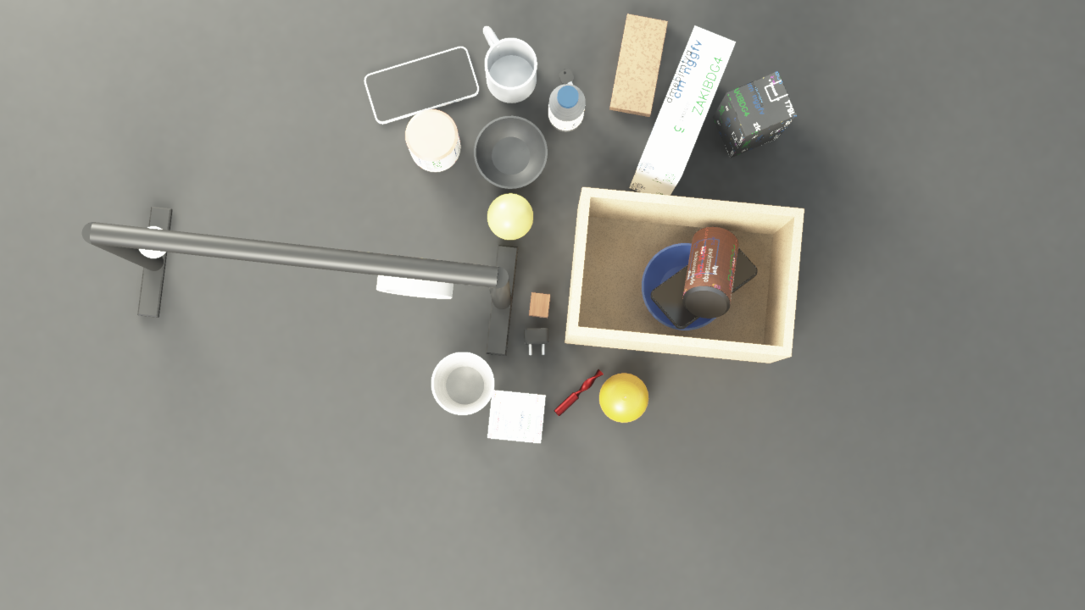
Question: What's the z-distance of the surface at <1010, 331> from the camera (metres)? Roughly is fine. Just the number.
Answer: 2.7

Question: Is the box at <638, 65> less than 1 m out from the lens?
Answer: no

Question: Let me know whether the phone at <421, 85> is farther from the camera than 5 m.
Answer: no

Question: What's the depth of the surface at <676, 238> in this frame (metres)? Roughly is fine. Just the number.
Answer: 2.7

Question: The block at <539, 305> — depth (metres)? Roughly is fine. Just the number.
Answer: 2.6

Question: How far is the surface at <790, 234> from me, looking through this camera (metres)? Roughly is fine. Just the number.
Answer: 2.5

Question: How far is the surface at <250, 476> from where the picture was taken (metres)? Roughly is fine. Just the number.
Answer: 2.6

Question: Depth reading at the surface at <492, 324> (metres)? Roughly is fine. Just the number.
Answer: 2.6

